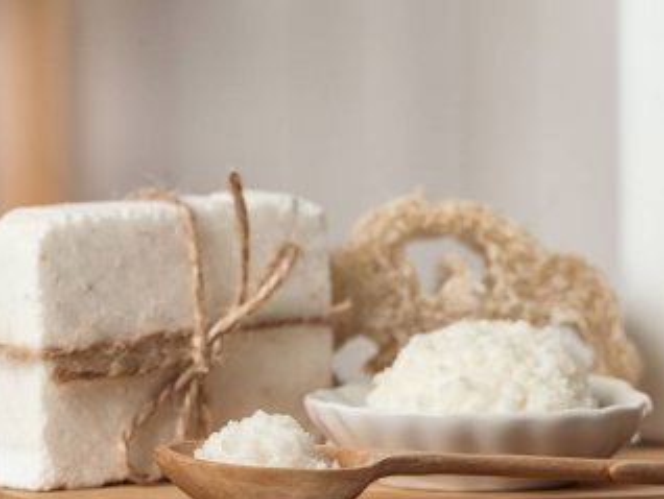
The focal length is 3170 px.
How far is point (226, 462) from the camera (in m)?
0.768
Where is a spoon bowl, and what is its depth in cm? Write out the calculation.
Location: (268, 483)
Edge pixels: (161, 470), (364, 487)
Size in pixels = √((364 − 161)² + (487 − 470)²) = 204 px
True size ≈ 4.9 cm
Depth = focal length × true size ÷ size in pixels = 3170 × 4.9 ÷ 204 = 76.1 cm
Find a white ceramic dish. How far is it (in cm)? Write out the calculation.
Location: (481, 431)
Edge pixels: (322, 431), (635, 431)
Size in pixels = 635 − 322 = 313 px
True size ≈ 8.2 cm
Depth = focal length × true size ÷ size in pixels = 3170 × 8.2 ÷ 313 = 83.0 cm
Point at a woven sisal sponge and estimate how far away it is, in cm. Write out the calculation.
Location: (466, 291)
Edge pixels: (333, 257), (619, 312)
Size in pixels = √((619 − 333)² + (312 − 257)²) = 291 px
True size ≈ 8.7 cm
Depth = focal length × true size ÷ size in pixels = 3170 × 8.7 ÷ 291 = 94.8 cm
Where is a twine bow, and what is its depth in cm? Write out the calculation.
Location: (201, 322)
Edge pixels: (151, 479), (239, 176)
Size in pixels = √((239 − 151)² + (479 − 176)²) = 316 px
True size ≈ 8.6 cm
Depth = focal length × true size ÷ size in pixels = 3170 × 8.6 ÷ 316 = 86.3 cm
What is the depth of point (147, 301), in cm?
85.8
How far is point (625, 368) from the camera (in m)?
0.939
